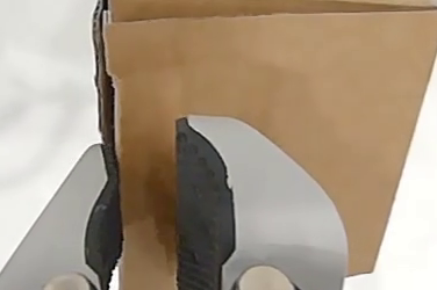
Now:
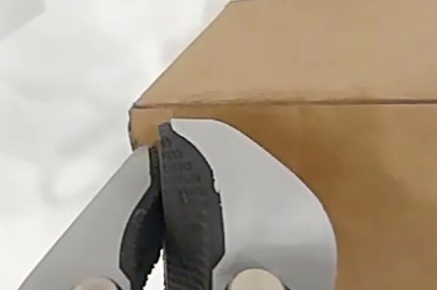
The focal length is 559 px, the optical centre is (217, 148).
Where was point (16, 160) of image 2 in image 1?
out of view
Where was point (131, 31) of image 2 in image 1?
out of view
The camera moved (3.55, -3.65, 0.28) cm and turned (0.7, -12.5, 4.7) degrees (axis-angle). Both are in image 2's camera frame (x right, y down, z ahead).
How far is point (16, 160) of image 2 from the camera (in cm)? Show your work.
In image 1: out of view, so can't triangulate
Depth: about 25.3 cm
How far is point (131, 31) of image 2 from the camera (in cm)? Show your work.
In image 1: out of view, so can't triangulate
Depth: about 20.4 cm
